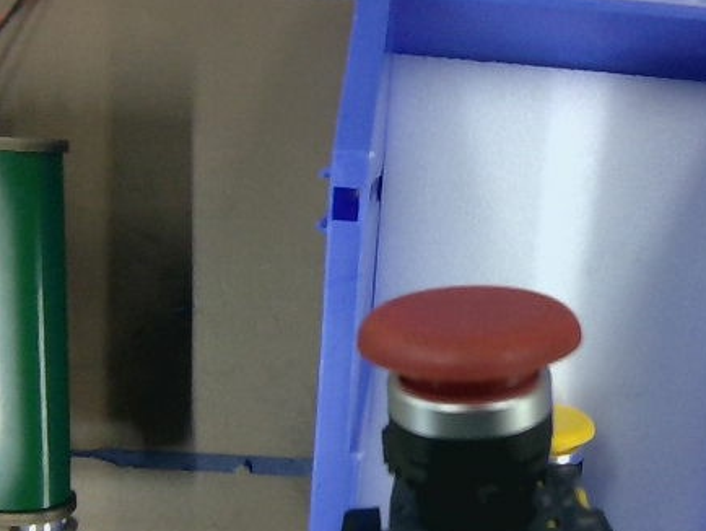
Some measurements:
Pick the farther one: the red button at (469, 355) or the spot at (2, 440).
The spot at (2, 440) is further.

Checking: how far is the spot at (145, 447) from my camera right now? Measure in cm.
Maybe 39.8 cm.

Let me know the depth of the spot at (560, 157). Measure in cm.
Close to 33.2 cm.

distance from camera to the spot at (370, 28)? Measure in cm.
Roughly 26.6 cm.

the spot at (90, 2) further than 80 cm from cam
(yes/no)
no

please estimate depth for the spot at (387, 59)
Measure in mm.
Estimated at 284 mm.

